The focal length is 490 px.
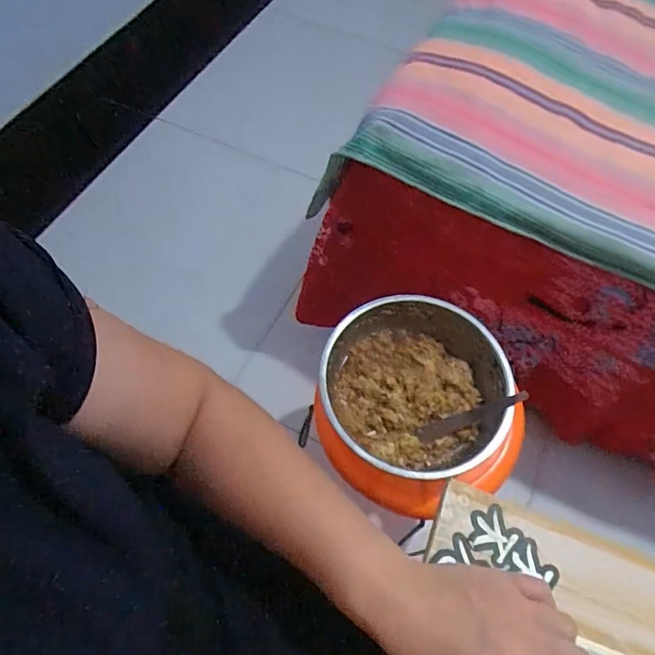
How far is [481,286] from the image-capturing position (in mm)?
720

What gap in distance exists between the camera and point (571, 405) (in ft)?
2.69

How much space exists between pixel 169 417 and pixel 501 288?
1.733 feet

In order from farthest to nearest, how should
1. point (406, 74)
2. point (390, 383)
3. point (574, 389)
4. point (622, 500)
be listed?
point (622, 500), point (574, 389), point (406, 74), point (390, 383)

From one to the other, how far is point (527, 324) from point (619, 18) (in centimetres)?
47.8

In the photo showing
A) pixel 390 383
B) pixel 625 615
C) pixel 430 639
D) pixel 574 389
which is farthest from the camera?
pixel 574 389

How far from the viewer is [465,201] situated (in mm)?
625

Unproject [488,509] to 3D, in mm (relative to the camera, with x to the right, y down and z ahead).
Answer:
(126, 142, 381)

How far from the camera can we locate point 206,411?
1.153 ft

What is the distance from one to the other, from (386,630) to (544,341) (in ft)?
1.85

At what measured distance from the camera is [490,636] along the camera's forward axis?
28.9cm

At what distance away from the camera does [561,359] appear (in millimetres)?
763

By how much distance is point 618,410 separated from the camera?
776mm

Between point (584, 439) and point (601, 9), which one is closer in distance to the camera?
point (601, 9)

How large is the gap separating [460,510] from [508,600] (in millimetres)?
75

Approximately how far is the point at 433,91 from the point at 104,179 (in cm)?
67.0

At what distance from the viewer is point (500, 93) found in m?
0.65

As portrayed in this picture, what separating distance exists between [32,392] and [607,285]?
63.6cm

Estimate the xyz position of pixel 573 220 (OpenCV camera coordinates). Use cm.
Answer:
(30.1, -13.1, 59.9)

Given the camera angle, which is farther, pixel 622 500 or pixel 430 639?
pixel 622 500

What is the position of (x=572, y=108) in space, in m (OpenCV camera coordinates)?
(0.326, -0.291, 0.651)

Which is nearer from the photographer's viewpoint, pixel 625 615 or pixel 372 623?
pixel 372 623

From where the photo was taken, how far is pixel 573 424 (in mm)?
848
